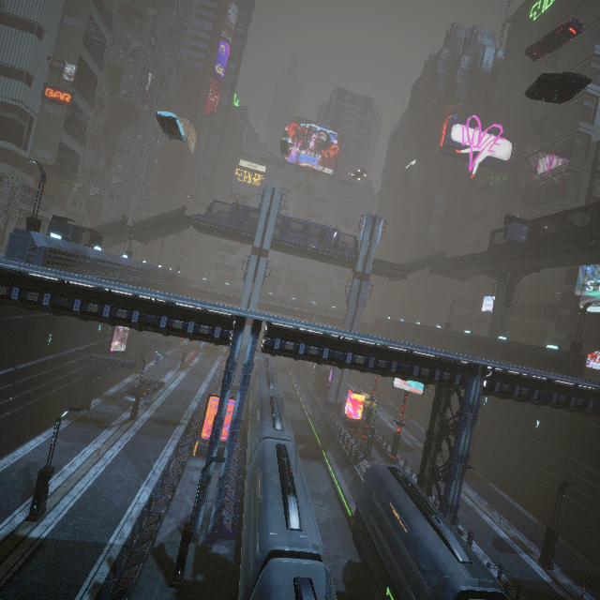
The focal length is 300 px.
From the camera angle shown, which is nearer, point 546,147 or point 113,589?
point 113,589

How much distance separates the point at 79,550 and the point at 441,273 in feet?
162

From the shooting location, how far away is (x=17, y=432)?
19.5 m

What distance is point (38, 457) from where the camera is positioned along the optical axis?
19297 mm

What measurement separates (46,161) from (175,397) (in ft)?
117

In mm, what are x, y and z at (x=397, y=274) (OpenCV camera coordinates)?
(14093, -3709, 43156)

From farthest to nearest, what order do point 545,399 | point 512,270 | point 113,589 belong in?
point 512,270
point 545,399
point 113,589

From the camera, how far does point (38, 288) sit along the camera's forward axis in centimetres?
1422

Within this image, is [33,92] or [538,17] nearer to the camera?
[33,92]

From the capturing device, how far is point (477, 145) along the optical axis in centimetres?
5569

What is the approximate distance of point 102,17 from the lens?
43.2 meters

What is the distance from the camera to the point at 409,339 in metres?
50.0

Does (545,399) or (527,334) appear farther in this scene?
(527,334)

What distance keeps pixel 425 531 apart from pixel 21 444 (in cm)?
2558

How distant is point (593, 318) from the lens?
33500 millimetres

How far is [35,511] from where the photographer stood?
14.7m

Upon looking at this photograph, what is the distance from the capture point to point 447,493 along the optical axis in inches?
690

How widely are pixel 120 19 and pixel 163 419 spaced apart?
73153mm

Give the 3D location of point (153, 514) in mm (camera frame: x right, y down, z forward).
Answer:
(-7963, 11626, 16281)

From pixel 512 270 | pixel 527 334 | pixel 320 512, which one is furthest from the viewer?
pixel 527 334

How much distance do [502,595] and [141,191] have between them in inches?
2931

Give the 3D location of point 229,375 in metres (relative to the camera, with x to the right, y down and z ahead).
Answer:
(-3.68, 3.92, 15.59)

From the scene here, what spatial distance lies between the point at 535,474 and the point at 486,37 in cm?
10156
